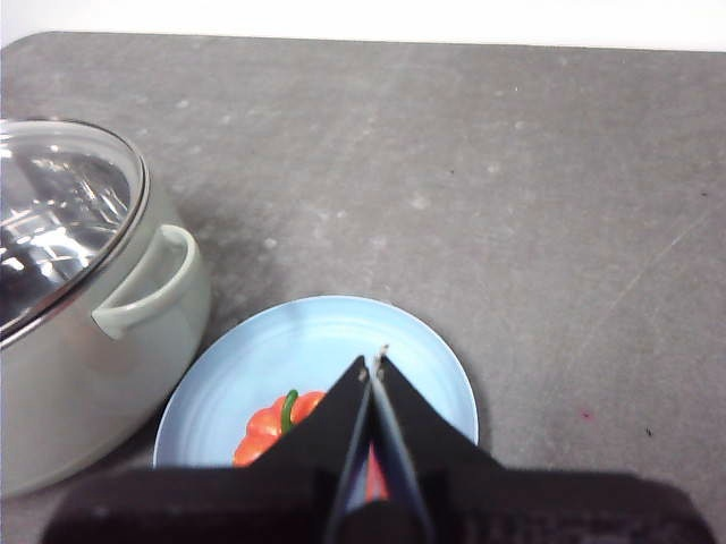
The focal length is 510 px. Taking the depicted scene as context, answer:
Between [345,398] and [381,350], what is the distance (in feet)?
0.867

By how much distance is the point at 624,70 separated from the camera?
23.95 inches

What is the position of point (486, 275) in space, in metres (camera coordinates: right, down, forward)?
(0.093, 0.004, 0.417)

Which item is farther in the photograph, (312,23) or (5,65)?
(5,65)

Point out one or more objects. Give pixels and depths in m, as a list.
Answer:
- pumpkin (272, 426): 0.284 m
- plate (329, 353): 0.379 m

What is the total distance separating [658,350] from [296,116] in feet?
1.497

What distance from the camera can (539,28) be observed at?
2.185 ft

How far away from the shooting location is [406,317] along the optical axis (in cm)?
36.7

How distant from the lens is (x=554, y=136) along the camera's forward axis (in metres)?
0.535

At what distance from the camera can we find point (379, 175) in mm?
522

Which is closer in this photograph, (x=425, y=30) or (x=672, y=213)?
(x=672, y=213)

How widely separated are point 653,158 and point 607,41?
245 millimetres

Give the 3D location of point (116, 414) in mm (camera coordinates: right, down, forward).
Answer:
(-152, 86, 306)

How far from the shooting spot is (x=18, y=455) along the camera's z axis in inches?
10.78

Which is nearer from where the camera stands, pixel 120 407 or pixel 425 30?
pixel 120 407

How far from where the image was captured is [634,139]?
1.693ft

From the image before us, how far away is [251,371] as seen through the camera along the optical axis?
0.372 m

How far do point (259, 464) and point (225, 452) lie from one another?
0.286 metres
